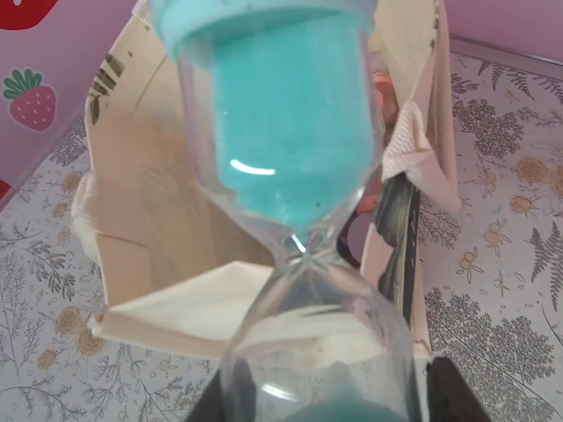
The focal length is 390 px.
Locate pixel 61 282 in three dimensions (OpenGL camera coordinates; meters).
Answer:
(-0.257, -0.075, -0.523)

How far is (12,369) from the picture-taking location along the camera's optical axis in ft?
1.638

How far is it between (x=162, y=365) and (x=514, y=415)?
332 millimetres

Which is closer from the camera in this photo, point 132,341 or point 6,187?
point 132,341

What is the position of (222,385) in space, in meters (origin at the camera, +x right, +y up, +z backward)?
(-0.011, -0.033, -0.088)

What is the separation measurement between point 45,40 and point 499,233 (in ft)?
2.188

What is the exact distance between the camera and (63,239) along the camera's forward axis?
0.547 metres

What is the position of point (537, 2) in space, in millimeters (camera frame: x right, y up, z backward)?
(284, 216, -379)

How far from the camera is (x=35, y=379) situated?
48.5cm

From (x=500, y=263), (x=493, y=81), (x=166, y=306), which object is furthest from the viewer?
(x=493, y=81)

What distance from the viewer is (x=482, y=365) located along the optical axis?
34.0 centimetres

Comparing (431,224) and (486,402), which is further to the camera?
(431,224)

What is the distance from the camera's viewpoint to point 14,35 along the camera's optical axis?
1.903ft

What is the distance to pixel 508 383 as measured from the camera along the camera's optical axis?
328 mm

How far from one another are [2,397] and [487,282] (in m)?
0.520

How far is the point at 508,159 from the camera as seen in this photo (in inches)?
15.39

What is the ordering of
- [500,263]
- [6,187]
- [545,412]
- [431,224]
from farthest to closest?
1. [6,187]
2. [431,224]
3. [500,263]
4. [545,412]

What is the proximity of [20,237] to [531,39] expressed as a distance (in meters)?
0.690

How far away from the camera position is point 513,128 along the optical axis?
0.400 meters

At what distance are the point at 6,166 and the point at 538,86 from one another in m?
0.749

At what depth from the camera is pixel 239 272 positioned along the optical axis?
0.564 ft

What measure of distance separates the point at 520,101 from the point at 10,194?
72.6cm

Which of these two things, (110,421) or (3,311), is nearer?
(110,421)
